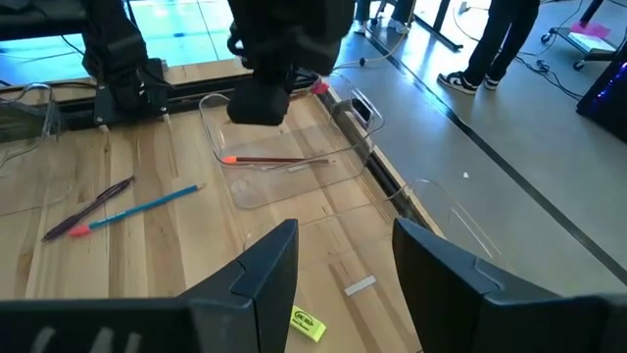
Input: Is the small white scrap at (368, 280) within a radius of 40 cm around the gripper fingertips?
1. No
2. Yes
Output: 2
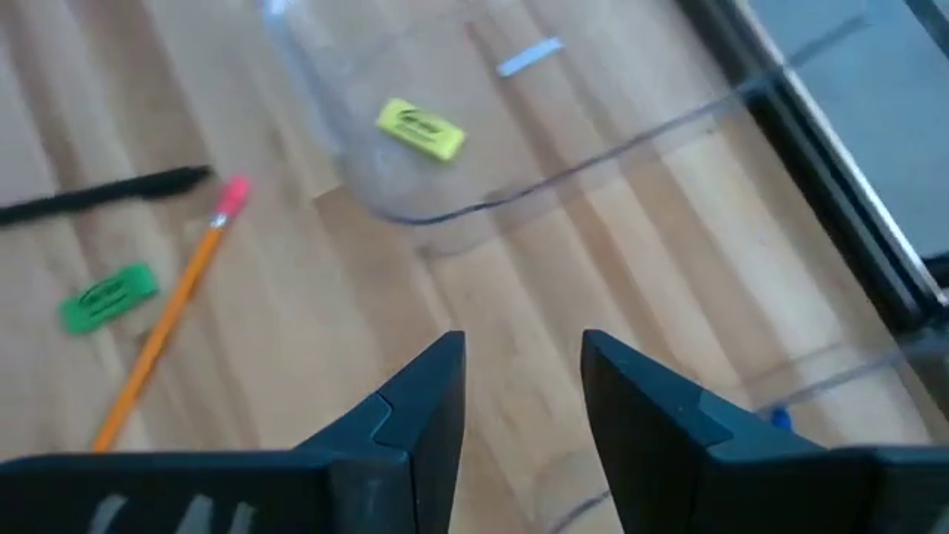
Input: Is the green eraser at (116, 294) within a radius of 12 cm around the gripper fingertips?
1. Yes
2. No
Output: 2
